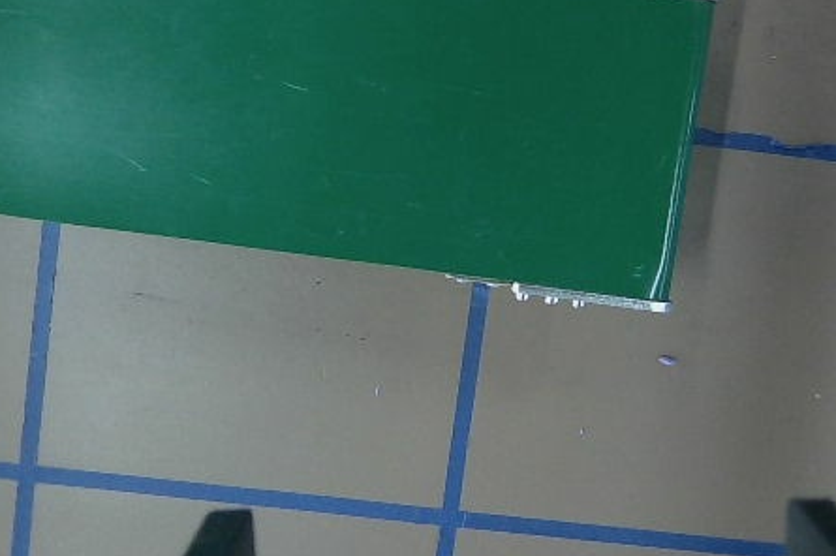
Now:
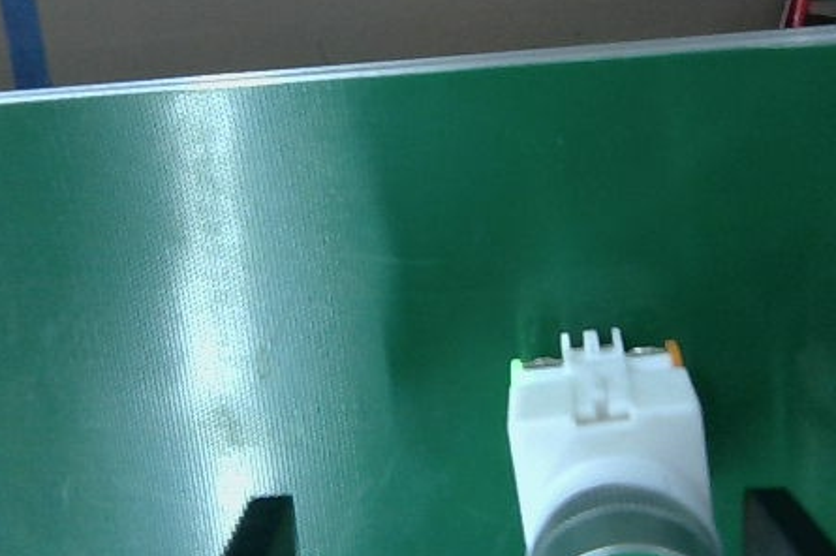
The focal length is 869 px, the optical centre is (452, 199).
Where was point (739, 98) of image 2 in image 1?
out of view
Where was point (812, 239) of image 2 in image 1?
[408, 35]
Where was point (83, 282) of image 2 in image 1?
out of view
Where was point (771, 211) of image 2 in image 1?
[394, 21]
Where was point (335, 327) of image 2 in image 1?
[217, 38]
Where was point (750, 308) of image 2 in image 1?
[382, 58]
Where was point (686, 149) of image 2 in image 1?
out of view
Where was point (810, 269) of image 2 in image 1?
[406, 46]
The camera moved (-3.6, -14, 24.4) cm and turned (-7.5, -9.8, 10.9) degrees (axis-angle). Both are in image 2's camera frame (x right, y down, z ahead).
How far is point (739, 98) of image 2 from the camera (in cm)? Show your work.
Match in image 1: out of view, so can't triangulate
Estimated depth ≈ 15.2 cm
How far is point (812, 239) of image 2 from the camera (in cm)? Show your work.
Match in image 1: (408, 35)
Lens distortion: small
With the camera's turn undone = (408, 35) rotated by (7.5, 9.8, -10.9) degrees = (515, -89)
Shift in y = -89 − 239 = -328 px
Pixels from centre = -89 − 199 = -288 px
Depth = (focal length × move down − pixels from centre × move ahead) / shift = (869 × (-14) − (-288) × 24.4) / (-328) = (-12166 − (-7027.2)) / (-328) = -5138.8 / (-328) = 15.7 cm
